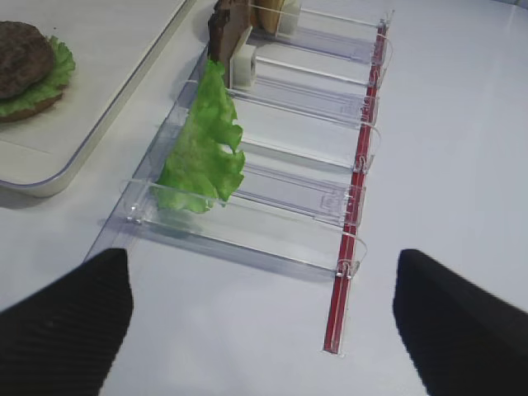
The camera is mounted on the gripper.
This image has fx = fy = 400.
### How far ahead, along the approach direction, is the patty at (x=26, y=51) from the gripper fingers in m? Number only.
0.270

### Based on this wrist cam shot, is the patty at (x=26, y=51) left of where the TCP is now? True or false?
true

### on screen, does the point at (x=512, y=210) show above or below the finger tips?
above

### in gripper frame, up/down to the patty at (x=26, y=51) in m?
up 0.046

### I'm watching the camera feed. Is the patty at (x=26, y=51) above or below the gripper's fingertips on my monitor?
above

